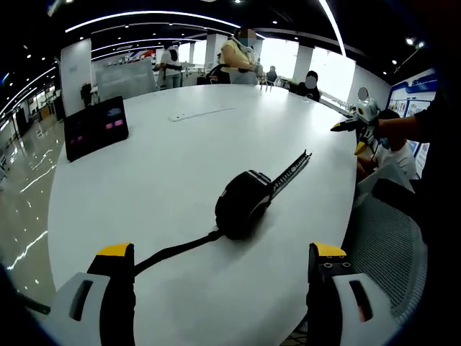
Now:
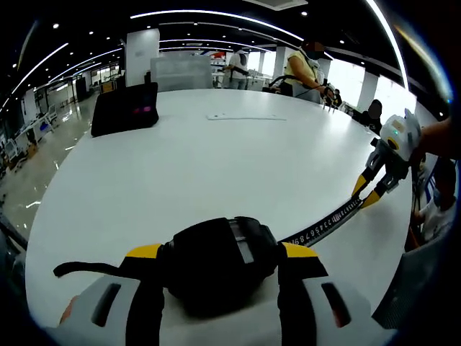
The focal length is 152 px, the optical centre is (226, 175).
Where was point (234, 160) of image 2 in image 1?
[210, 148]
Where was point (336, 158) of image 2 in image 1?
[281, 130]
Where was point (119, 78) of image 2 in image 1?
[56, 100]
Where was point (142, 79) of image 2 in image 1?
[79, 95]
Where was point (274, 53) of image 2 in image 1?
[205, 42]
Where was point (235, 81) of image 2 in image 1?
[170, 78]
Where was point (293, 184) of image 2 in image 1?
[257, 155]
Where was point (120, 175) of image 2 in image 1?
[127, 184]
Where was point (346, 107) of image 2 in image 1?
[282, 81]
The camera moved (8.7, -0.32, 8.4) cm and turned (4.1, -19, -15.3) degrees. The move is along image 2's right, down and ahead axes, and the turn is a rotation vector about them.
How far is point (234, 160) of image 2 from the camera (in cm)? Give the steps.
Same point in image 1: (210, 148)
Lens distortion: small
Without the rotation = (210, 148) rotated by (-4.1, 19, 15.3) degrees = (267, 162)
Disparity in x = 267 - 234 = 33 px
Pixels from centre = 267 - 226 = 41 px
Depth = (focal length * move right - pixels from centre * move ahead) / disparity = (152 * 8.7 - 41 * 8.4) / 33 = (1322.4 - 344.4) / 33 = 978 / 33 = 29.6 cm
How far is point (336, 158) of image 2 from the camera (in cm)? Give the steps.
Same point in image 1: (281, 130)
Lens distortion: too large to triangulate
Depth by eye ≈ 36.3 cm
